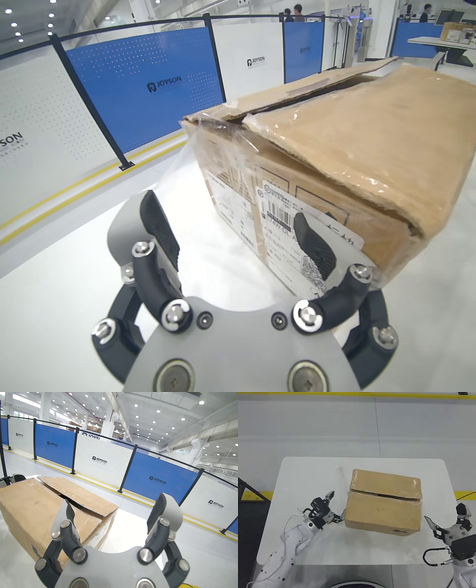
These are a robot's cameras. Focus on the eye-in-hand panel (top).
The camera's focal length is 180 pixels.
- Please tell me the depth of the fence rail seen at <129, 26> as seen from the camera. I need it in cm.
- Close to 144.3cm.
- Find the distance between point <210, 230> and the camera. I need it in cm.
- 29.0cm, roughly.
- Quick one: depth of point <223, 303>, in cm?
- Roughly 20.9cm from the viewpoint.
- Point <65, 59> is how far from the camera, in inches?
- Depth: 48.9in.
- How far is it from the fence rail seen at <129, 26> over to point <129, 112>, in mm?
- They're about 733mm apart.
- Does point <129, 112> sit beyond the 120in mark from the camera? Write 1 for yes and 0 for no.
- 0
